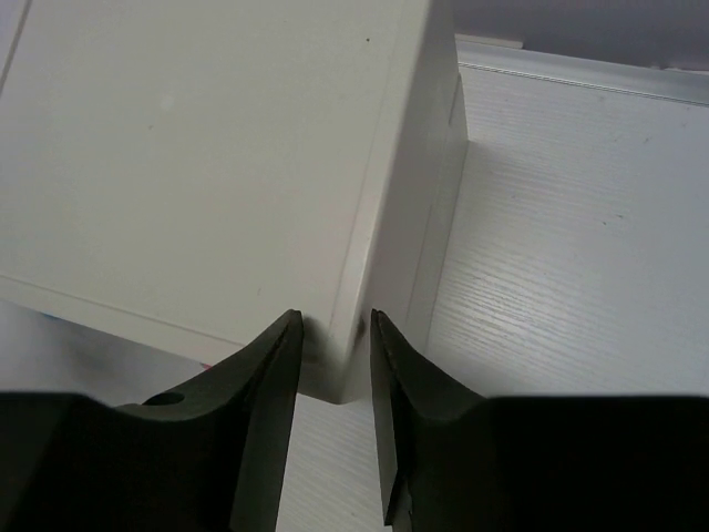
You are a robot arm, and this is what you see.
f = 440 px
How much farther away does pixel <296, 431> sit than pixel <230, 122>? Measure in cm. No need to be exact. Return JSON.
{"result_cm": 14}
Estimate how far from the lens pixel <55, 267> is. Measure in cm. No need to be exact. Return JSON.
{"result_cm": 19}
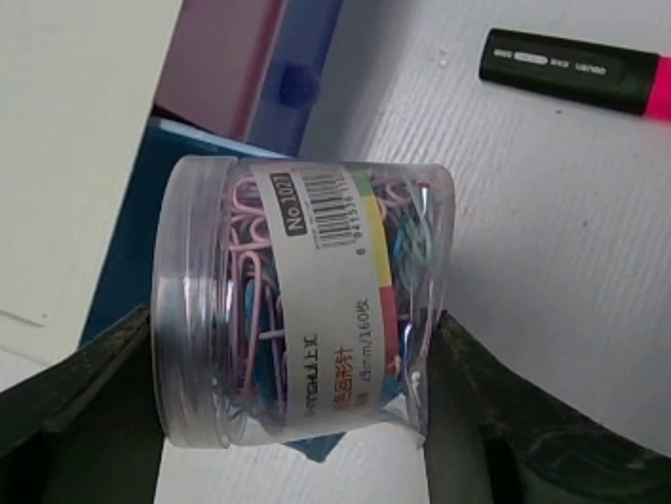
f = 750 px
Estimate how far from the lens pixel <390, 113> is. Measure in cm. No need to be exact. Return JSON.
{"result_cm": 35}
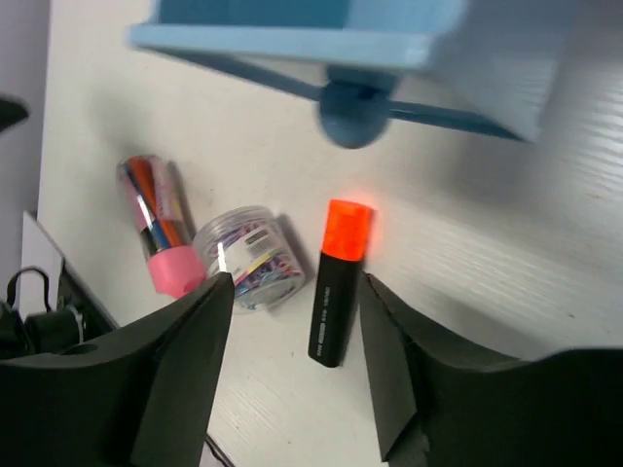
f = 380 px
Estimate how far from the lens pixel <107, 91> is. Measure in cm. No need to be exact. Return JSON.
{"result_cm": 44}
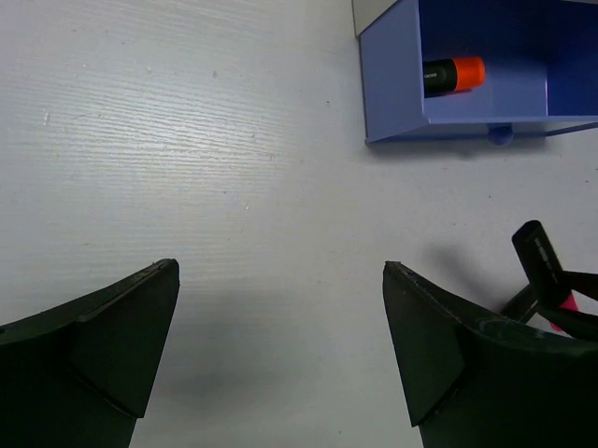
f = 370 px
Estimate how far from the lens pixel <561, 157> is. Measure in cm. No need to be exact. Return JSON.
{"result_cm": 39}
